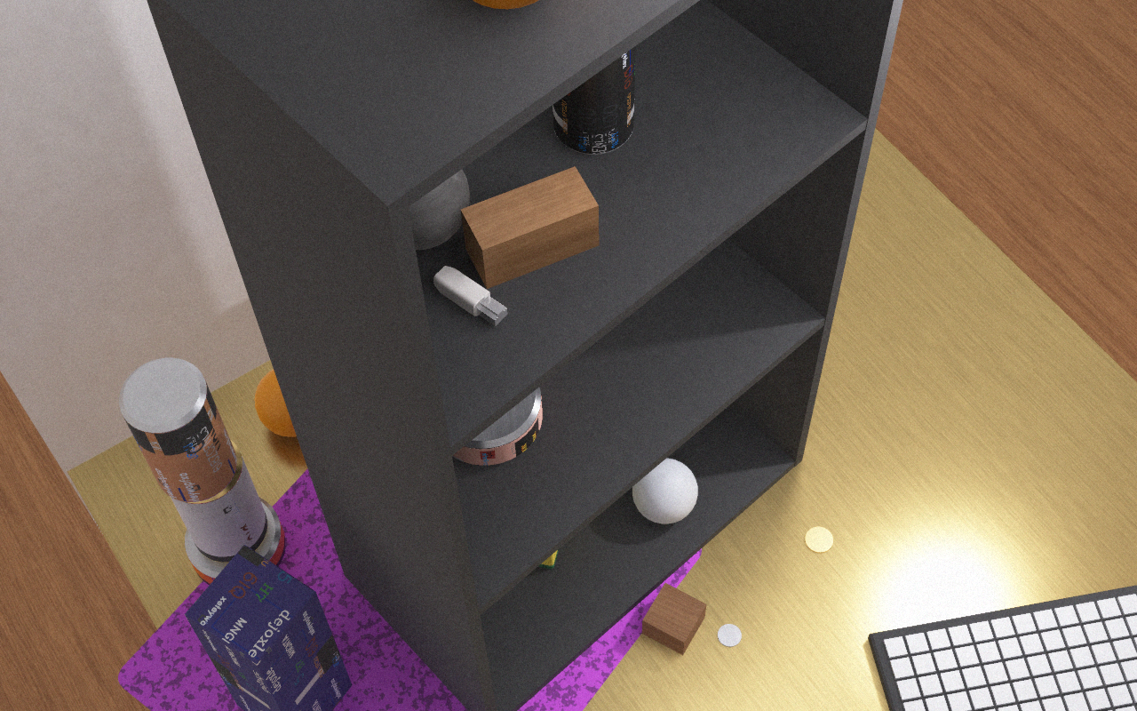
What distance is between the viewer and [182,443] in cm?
119.1

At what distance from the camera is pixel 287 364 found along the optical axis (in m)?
1.065

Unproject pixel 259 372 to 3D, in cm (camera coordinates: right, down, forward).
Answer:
(-29.8, 1.7, 152.1)

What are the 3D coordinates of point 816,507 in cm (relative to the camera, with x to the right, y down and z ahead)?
(22.6, 13.8, 143.2)

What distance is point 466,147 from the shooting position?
727 mm

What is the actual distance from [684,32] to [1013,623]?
60.7cm

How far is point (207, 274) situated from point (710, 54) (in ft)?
2.760

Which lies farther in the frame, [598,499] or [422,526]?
[598,499]

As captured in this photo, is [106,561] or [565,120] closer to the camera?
[565,120]

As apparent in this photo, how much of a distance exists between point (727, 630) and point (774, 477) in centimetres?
15.3

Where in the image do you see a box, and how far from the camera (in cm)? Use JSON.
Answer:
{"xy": [269, 638], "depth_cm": 116.2}

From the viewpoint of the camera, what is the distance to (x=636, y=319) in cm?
124.6

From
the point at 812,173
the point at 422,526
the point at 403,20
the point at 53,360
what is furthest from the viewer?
the point at 53,360

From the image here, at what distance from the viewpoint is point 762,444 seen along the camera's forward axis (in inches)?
57.28

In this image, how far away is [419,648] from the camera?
4.377 ft

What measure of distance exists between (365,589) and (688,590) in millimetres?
284

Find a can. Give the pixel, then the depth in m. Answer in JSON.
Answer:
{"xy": [178, 429], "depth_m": 1.174}

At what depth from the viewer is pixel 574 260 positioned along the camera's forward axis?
984 mm

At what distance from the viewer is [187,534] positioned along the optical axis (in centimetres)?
139.2
